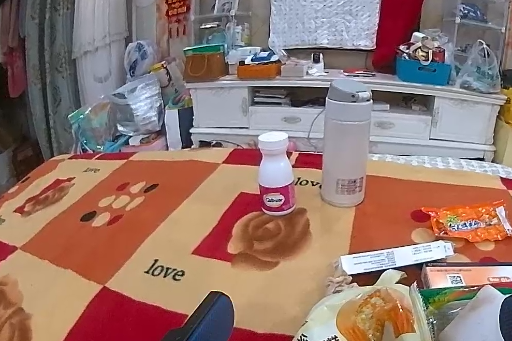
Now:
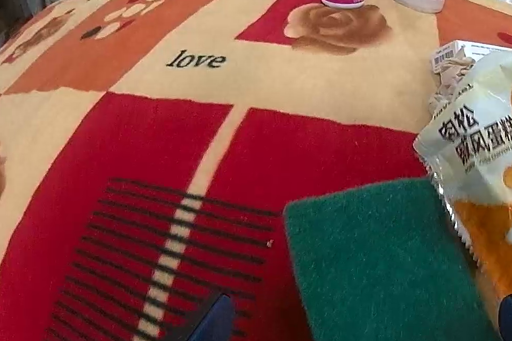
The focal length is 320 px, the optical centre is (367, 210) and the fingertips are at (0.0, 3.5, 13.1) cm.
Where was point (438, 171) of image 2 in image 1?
out of view
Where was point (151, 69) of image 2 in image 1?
[134, 272]
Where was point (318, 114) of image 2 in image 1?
[242, 325]
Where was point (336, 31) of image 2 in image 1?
[267, 244]
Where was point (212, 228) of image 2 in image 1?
out of view
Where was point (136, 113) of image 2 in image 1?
[123, 309]
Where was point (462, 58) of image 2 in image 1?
[338, 277]
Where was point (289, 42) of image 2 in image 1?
[229, 259]
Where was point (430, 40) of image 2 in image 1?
[342, 242]
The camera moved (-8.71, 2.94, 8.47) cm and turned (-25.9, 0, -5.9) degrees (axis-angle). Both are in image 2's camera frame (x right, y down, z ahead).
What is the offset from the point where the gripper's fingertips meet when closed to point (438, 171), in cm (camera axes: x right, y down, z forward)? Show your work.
Same point in image 1: out of view, so can't triangulate
Depth by eye ≈ 13.6 cm
Right of the camera = (x - centre x) · depth / focal length = (438 - 367) · 13.6 / 320 = 3.0 cm
Down from the camera = (y - centre y) · depth / focal length = (171 - 210) · 13.6 / 320 = -1.7 cm
From the fingertips = (right, down, depth) - fingertips = (3.0, -1.7, 13.6) - (0.0, 3.5, 13.1) = (3.0, -5.2, 0.5) cm
Would the fingertips close on that exact spot? no
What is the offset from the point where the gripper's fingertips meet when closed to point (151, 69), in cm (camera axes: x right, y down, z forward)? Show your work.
Same point in image 1: (134, 272)
Lens distortion: too large to triangulate
Depth by eye ≈ 20.5 cm
Right of the camera ≈ -18.2 cm
Down from the camera ≈ -11.9 cm
From the fingertips = (right, down, depth) - fingertips = (-18.2, -11.9, 20.5) - (0.0, 3.5, 13.1) = (-18.2, -15.4, 7.4) cm
Would the fingertips close on that exact spot? no
